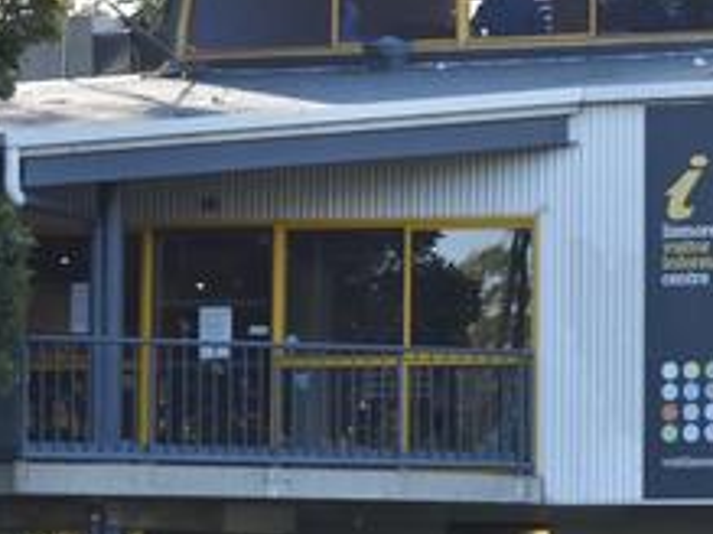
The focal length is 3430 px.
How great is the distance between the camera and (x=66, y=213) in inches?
1116

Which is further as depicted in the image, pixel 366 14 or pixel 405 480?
pixel 366 14

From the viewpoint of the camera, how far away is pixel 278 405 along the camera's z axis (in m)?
27.1

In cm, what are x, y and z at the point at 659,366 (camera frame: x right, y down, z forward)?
(242, 80, 2737)

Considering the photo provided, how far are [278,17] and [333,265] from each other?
4967mm

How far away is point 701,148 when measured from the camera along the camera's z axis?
27284mm

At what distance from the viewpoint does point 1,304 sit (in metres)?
25.3

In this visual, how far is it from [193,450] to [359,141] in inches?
115

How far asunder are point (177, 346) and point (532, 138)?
3.32 meters

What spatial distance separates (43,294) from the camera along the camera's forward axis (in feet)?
98.8

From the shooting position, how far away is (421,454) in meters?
27.5

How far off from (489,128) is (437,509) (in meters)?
3.98

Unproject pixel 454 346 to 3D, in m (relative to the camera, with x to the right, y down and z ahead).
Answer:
(0.80, 0.66, 28.22)

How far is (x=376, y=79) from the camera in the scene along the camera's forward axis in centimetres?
3187

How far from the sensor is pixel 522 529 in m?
31.0

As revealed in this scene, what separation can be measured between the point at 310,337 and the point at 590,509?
2.82m

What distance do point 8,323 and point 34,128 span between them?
6.19ft

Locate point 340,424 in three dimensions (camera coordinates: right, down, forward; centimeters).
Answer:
(-13, 127, 2782)

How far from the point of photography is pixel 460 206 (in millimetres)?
28335

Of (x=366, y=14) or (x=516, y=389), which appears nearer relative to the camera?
(x=516, y=389)
